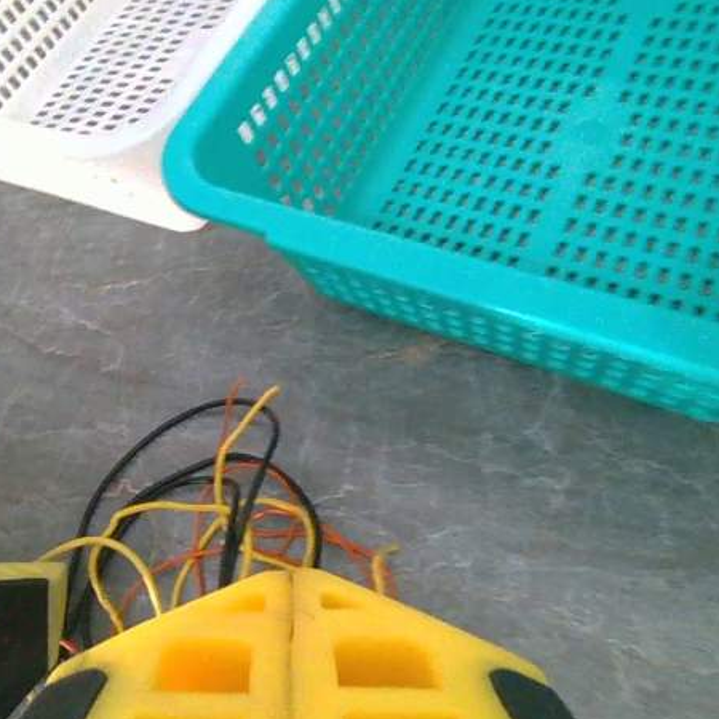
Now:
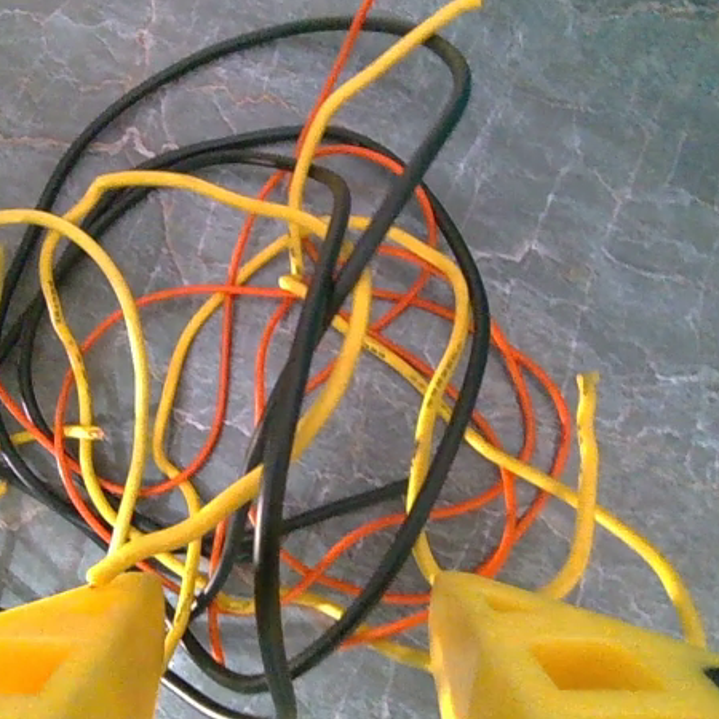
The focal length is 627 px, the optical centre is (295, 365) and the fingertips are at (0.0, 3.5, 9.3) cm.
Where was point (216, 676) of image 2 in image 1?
out of view
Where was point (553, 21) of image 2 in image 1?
[327, 374]
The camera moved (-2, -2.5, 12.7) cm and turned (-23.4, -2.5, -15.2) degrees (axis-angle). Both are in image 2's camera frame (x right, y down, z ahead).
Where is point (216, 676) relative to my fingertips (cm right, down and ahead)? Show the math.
Same point in image 1: out of view, so can't triangulate
Estimated depth: about 13.1 cm
Right of the camera = (x - centre x) * depth / focal length = (216 - 295) * 13.1 / 627 = -1.7 cm
Down from the camera = (y - centre y) * depth / focal length = (676 - 365) * 13.1 / 627 = 6.5 cm
From the fingertips = (right, down, depth) - fingertips = (-1.7, 6.5, 13.1) - (0.0, 3.5, 9.3) = (-1.7, 3.0, 3.8) cm
Would closing now pinch that exact spot? no
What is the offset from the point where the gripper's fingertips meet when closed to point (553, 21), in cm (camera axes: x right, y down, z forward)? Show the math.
Same point in image 1: (327, 374)
Lens distortion: small
With the camera's turn undone = (327, 374) rotated by (23.4, 2.5, 15.2) degrees = (391, 120)
Disparity in x = 391 - 553 = -162 px
Pixels from centre = 391 - 295 = 96 px
Depth = (focal length * move right - pixels from centre * move ahead) / disparity = (627 * (-2) - 96 * 12.7) / (-162) = (-1254 - 1219.2) / (-162) = -2473.2 / (-162) = 15.3 cm
Right of the camera = (x - centre x) * depth / focal length = (553 - 295) * 15.3 / 627 = 6.3 cm
Down from the camera = (y - centre y) * depth / focal length = (21 - 365) * 15.3 / 627 = -8.4 cm
From the fingertips = (right, down, depth) - fingertips = (6.3, -8.4, 15.3) - (0.0, 3.5, 9.3) = (6.3, -11.9, 6.0) cm
Would closing now pinch that exact spot? no
